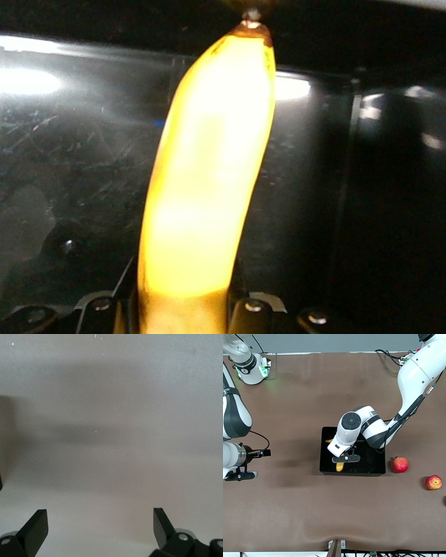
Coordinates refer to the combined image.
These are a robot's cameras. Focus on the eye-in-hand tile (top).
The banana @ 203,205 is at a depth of 4.6 in.
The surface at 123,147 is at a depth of 7.4 in.
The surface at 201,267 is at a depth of 4.8 in.
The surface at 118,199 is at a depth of 7.6 in.
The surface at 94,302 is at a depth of 4.7 in.
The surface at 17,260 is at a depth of 7.5 in.
